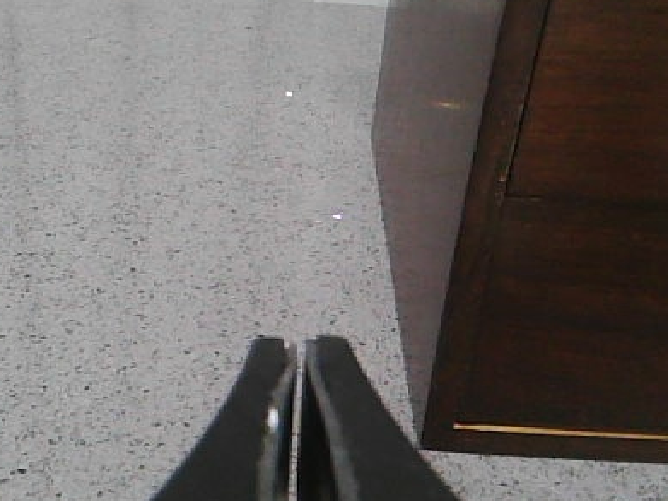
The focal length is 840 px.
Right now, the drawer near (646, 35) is 174 mm from the gripper tips.
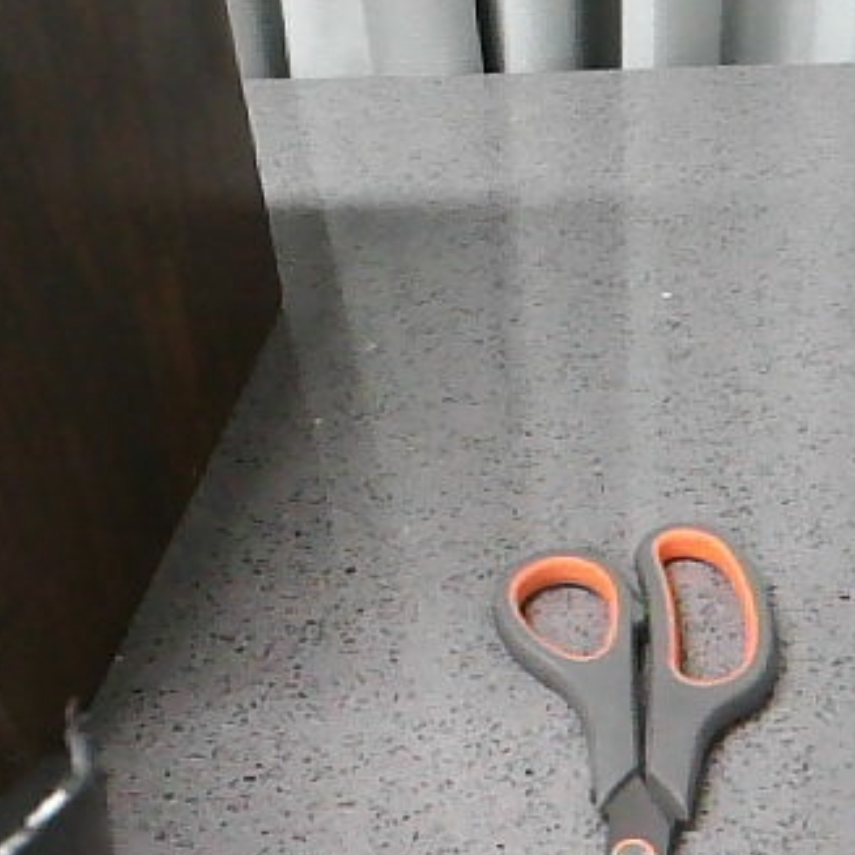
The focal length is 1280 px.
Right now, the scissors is 213 mm from the gripper tips.
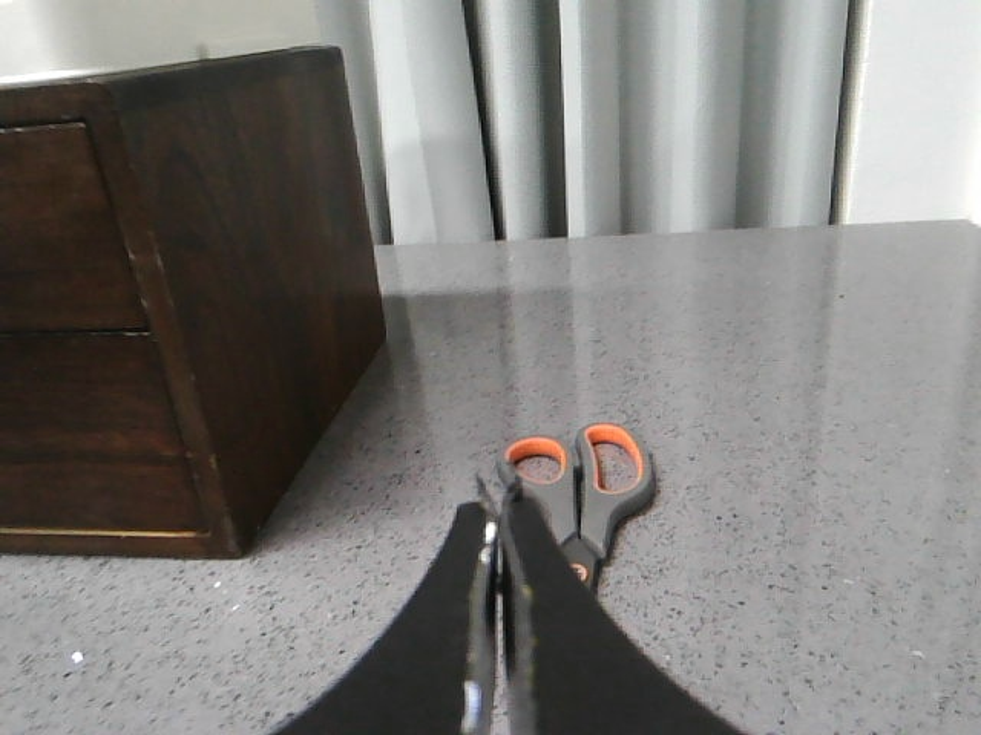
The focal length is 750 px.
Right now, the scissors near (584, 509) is 230 mm from the gripper tips.
